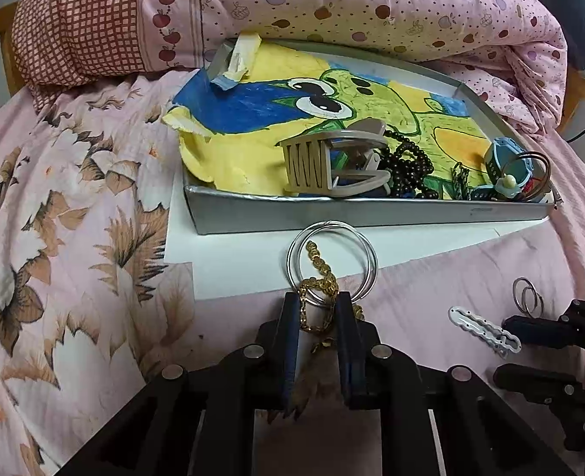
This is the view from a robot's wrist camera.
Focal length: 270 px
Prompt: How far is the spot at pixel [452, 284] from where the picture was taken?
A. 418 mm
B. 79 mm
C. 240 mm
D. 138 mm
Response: D.

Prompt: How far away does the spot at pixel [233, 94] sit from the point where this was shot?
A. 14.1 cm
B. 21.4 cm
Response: B.

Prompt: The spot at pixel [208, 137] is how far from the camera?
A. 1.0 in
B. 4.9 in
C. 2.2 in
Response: B.

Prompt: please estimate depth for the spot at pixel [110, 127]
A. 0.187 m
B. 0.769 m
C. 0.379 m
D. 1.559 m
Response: A.

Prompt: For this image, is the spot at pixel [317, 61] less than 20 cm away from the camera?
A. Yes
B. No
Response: B.

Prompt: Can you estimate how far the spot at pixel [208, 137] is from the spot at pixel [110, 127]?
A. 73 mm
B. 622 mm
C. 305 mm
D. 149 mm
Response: D.

